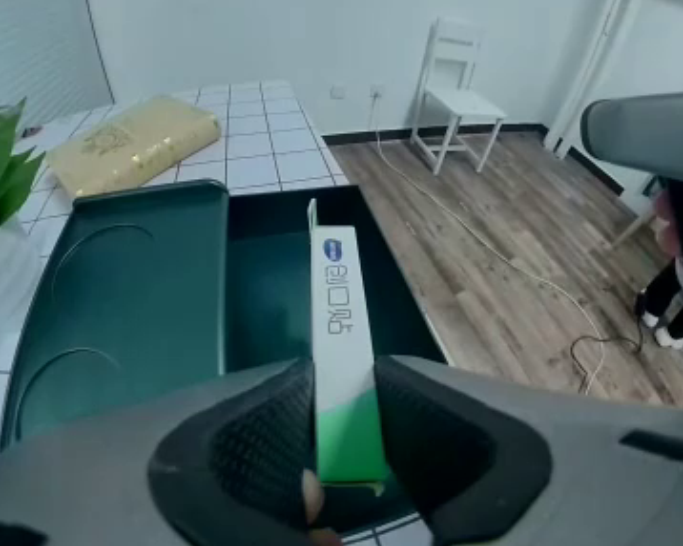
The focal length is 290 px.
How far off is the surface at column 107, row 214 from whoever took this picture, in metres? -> Somewhere near 0.197 m.
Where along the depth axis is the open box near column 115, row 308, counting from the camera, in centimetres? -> Around 15.8 cm.
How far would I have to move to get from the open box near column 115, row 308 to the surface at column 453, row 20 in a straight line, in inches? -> Approximately 84.9 in.
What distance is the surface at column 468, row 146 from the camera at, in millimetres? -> Estimated at 2075 mm.
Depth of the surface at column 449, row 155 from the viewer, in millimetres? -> Around 1963 mm.
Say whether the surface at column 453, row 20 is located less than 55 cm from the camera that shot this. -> no
